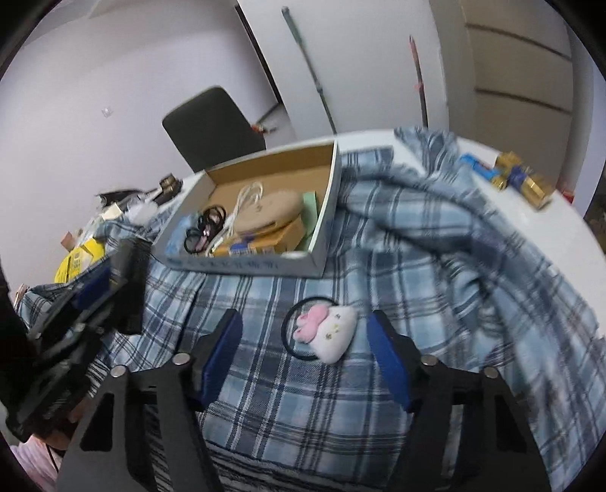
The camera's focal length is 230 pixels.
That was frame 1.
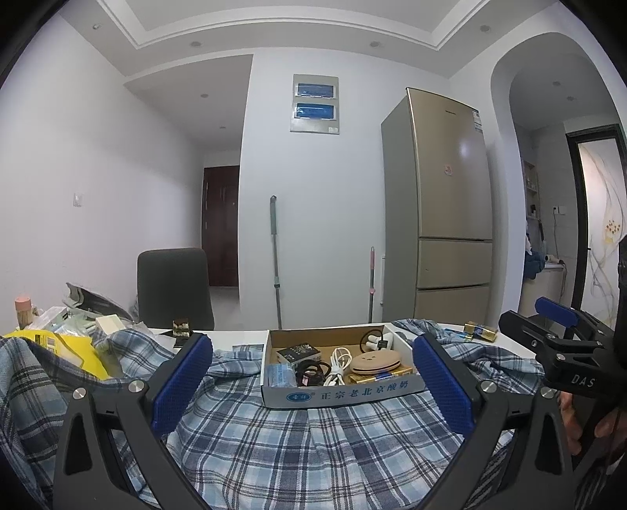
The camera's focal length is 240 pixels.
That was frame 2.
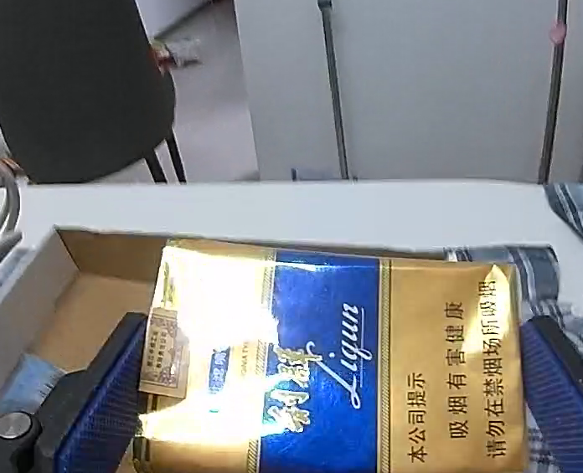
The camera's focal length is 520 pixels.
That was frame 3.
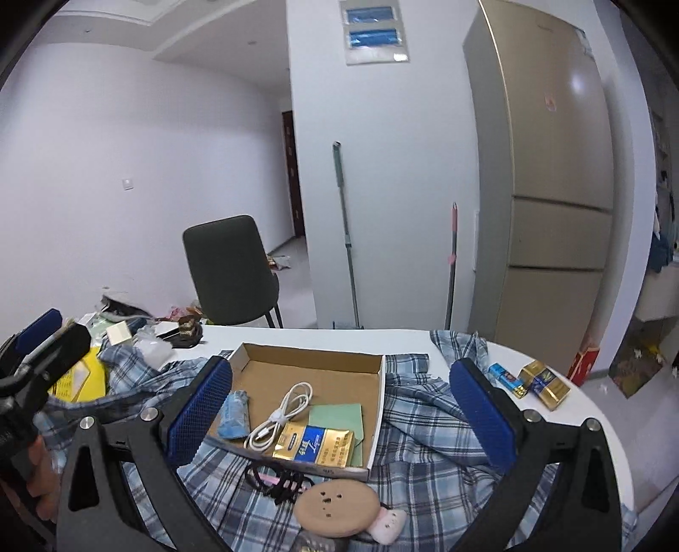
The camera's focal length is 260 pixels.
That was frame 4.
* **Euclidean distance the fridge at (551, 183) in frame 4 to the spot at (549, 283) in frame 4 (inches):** 15.0
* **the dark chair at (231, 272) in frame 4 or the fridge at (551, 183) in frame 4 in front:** fridge
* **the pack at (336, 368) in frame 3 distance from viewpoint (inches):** 4.3
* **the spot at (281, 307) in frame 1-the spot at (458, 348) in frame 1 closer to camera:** spot at (458, 348) in frame 1
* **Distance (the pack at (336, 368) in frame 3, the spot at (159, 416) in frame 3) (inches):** 1.6
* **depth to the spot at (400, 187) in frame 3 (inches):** 15.2
